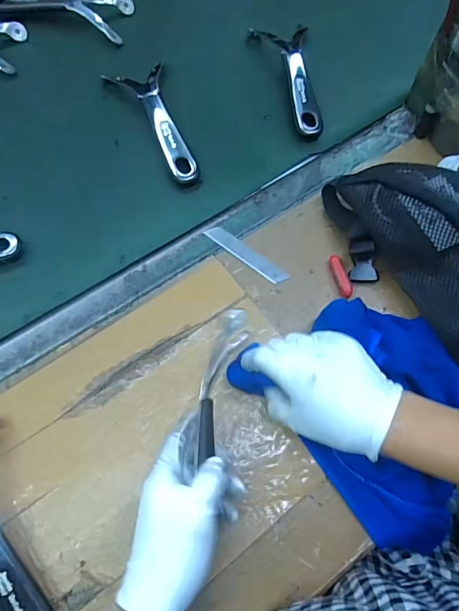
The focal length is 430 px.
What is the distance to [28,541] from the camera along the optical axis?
0.361m

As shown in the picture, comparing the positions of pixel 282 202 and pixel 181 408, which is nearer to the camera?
pixel 181 408

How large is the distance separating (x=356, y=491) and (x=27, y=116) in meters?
0.571

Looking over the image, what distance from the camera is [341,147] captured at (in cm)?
53.3

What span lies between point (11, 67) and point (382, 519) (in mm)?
679

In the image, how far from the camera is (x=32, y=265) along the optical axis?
1.486 ft

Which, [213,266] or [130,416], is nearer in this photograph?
[130,416]

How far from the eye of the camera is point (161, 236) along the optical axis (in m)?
0.471

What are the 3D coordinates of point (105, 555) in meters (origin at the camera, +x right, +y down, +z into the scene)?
(-0.104, 0.210, 0.359)

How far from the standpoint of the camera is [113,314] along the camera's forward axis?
0.441 meters

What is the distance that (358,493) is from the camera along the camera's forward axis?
0.377 meters

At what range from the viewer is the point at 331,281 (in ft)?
1.515

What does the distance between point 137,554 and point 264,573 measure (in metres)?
0.123

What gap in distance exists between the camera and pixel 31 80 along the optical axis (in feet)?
1.823

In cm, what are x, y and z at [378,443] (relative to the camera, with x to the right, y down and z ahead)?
(11.6, 10.7, 33.1)

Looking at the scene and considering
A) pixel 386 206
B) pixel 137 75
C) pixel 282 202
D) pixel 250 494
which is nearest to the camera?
pixel 250 494

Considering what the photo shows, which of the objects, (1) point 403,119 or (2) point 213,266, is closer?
(2) point 213,266

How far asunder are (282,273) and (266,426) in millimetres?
162

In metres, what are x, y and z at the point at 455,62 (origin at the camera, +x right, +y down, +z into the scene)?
(0.240, -0.259, 0.454)

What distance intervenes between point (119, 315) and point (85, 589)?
24.2cm

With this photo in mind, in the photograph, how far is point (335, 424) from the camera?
0.340 metres

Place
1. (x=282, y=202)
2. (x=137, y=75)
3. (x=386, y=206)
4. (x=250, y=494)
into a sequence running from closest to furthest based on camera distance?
(x=250, y=494) < (x=386, y=206) < (x=282, y=202) < (x=137, y=75)

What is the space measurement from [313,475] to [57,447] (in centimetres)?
23.5
